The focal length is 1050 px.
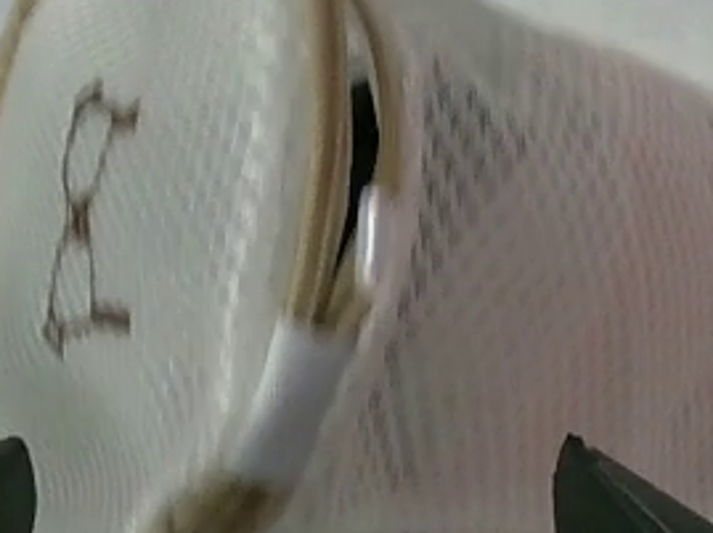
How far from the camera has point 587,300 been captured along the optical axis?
0.19 m

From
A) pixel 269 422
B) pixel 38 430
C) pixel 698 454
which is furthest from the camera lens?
pixel 698 454

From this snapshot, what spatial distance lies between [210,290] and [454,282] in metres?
0.04

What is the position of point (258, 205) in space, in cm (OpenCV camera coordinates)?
(-1.5, -0.9, 16.0)

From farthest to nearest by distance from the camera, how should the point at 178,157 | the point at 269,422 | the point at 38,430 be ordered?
the point at 38,430 > the point at 178,157 > the point at 269,422

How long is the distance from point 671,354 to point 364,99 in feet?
0.29

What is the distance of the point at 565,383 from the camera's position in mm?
192

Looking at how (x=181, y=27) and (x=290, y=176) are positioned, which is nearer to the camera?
(x=290, y=176)

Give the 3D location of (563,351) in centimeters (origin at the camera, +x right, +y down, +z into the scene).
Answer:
(3.7, 1.5, 18.9)

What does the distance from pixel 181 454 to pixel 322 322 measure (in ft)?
0.11

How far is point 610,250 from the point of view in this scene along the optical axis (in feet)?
0.63

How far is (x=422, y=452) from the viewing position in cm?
17.4

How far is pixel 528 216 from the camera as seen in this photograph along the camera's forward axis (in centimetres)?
17.9

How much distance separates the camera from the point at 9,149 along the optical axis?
22.7cm

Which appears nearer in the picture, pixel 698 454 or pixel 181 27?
pixel 181 27

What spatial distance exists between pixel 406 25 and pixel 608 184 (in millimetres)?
50

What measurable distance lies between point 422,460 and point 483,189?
46 millimetres

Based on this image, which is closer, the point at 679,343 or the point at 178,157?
the point at 178,157

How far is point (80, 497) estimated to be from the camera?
0.620ft

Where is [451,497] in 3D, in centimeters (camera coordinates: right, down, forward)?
(1.7, 4.1, 18.3)

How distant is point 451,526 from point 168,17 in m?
0.10

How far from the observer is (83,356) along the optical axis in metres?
0.19

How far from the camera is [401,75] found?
162mm
